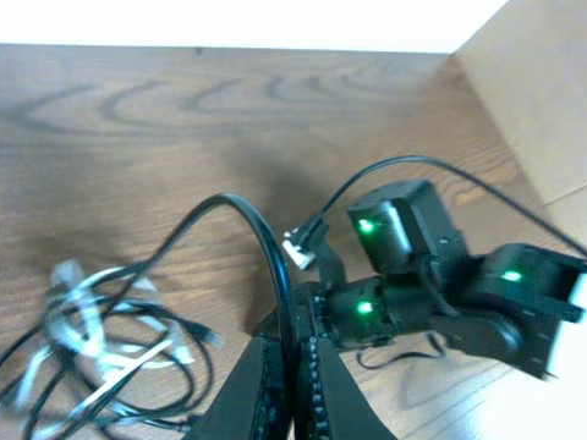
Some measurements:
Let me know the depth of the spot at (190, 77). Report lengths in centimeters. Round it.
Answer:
Looks like 55 cm.
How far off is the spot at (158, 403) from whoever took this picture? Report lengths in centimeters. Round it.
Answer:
Estimated at 38 cm.
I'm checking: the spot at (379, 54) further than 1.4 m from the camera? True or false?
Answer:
False.
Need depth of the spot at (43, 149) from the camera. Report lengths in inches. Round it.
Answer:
17 in or so.
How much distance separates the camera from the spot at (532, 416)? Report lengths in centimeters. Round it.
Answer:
The depth is 59 cm.
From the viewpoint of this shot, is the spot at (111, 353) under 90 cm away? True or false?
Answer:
True.
